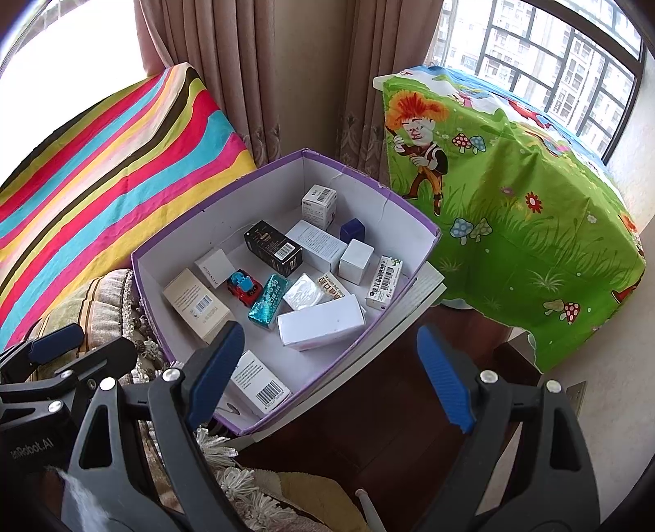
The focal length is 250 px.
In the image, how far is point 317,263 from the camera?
35.0 cm

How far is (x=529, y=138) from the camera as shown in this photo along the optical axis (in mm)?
305

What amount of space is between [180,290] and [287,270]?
0.495 ft

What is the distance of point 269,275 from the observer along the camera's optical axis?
0.357 metres

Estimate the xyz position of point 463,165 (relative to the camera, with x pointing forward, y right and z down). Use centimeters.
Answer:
(40.5, 24.5, -16.5)

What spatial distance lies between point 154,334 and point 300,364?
17.5 centimetres

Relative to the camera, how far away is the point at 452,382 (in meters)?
0.070

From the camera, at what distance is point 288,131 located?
802mm

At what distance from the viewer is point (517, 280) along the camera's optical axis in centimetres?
44.5

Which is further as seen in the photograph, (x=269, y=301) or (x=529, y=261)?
(x=529, y=261)

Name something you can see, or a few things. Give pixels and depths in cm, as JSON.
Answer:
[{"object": "purple box", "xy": [413, 211], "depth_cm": 29.6}, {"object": "toy car", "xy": [245, 287], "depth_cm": 30.3}, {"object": "black carton", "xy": [273, 248], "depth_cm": 33.9}]

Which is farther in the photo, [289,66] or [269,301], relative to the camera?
[289,66]

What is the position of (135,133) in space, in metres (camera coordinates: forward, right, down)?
(0.408, -0.465, -0.284)

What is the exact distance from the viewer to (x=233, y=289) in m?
0.319

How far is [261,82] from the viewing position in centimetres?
59.2

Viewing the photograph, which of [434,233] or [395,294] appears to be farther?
[395,294]

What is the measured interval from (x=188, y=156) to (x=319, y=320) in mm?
358

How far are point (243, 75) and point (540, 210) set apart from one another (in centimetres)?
78.3
